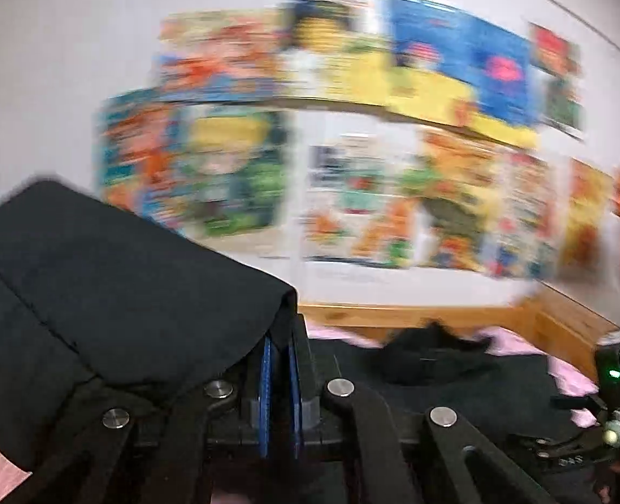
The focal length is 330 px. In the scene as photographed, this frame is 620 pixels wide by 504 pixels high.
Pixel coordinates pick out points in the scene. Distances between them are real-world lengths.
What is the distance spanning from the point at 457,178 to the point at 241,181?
0.544 meters

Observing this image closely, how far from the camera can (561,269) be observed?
88.3 cm

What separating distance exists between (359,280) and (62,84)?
98.9 centimetres

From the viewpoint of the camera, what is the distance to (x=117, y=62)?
662mm

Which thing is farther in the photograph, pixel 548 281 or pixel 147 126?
pixel 548 281

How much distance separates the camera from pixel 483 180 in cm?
79.7

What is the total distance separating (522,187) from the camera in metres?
0.810

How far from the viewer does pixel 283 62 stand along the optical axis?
2.267 feet

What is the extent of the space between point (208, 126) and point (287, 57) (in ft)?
0.823

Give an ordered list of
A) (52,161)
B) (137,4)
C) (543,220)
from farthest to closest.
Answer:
(543,220) > (52,161) > (137,4)

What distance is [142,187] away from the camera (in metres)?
0.745

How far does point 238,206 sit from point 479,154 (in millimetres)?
638

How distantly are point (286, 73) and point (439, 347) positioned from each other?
655mm

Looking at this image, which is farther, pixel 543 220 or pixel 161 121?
pixel 543 220

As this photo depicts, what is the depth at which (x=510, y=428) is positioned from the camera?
0.377 m

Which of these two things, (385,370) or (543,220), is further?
(543,220)

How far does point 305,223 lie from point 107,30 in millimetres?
766

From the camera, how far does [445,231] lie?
2.695ft

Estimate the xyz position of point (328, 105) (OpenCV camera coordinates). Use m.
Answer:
(0.049, -0.339, 0.730)

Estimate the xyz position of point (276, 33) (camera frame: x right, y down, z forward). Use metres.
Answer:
(-0.068, -0.520, 0.675)

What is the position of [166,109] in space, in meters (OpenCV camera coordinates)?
(-0.342, -0.346, 0.703)

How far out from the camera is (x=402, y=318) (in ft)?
2.604

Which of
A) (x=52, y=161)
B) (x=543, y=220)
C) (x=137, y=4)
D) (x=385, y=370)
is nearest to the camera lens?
(x=385, y=370)
